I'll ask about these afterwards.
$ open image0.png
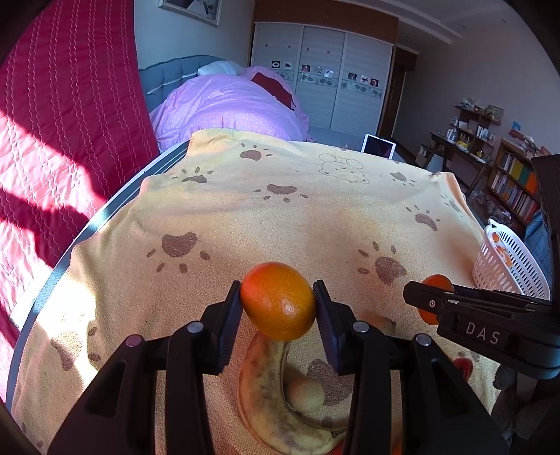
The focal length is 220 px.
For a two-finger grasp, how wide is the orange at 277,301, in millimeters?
34
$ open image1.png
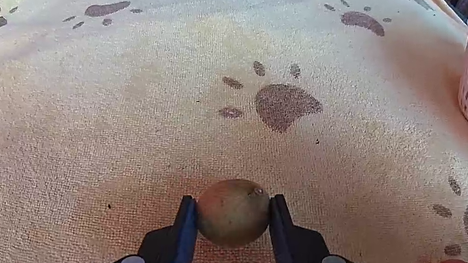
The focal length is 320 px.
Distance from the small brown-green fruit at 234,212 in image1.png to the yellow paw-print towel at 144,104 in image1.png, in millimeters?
103
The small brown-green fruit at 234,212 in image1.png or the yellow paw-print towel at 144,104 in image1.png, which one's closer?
small brown-green fruit
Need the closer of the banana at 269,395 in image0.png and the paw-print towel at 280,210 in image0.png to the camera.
banana
